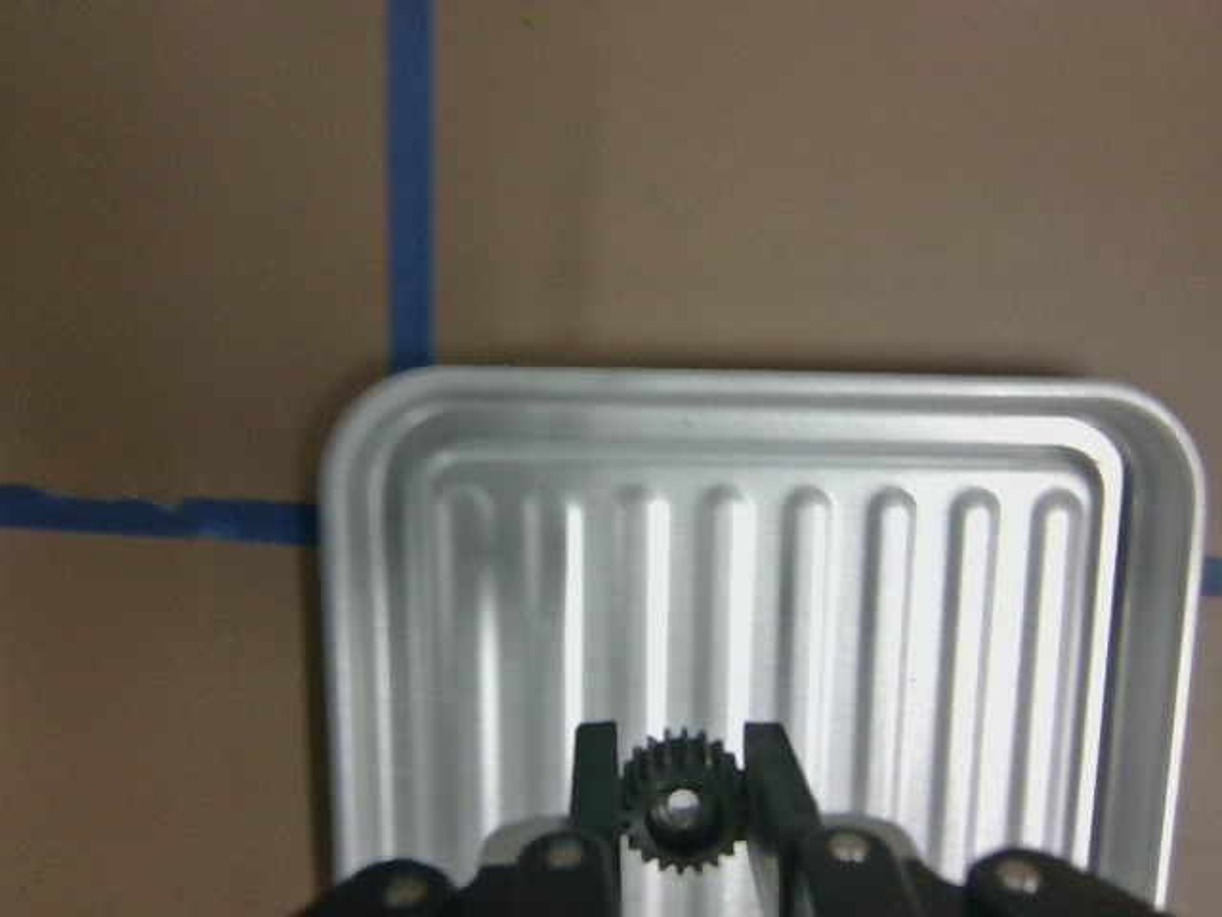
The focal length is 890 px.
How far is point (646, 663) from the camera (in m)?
0.21
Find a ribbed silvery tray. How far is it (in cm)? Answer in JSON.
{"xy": [936, 574], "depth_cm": 21.0}
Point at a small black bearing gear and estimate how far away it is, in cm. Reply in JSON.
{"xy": [680, 788], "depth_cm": 13.9}
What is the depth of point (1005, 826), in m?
0.22
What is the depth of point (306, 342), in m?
0.20
